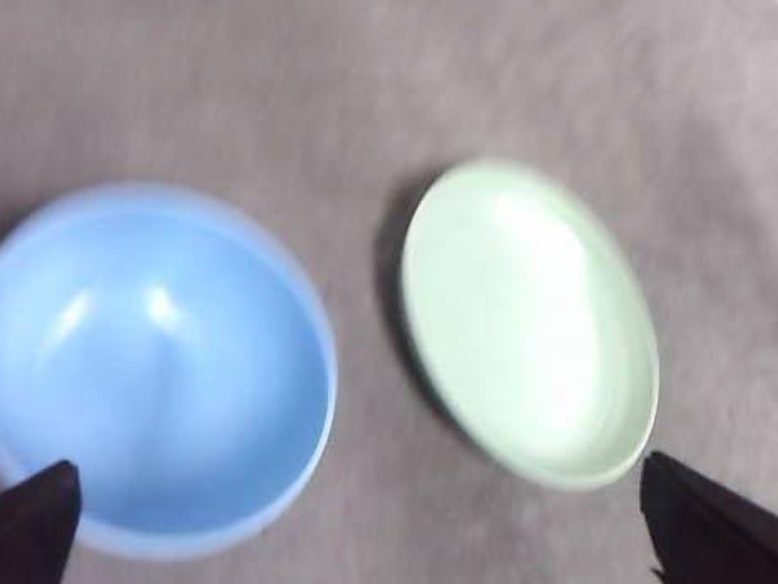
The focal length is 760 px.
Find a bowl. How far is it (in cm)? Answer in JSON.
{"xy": [148, 370], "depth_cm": 32.8}
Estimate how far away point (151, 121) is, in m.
0.37
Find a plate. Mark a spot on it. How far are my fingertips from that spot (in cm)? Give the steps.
Where the fingertips would meet: at (370, 477), depth: about 12.3 cm
Plate: at (527, 323), depth: about 46.6 cm
Forward = object depth - fingertip depth = 46.6 - 12.3 = 34.3 cm
Right of the fingertips: about 10.0 cm
Down from the fingertips: about -1.2 cm
Total distance = sqrt(forward^2 + right^2 + down^2) = sqrt(34.3^2 + 10.0^2 + (-1.2)^2) = 35.7 cm
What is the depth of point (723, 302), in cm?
61.8
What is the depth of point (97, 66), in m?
0.37
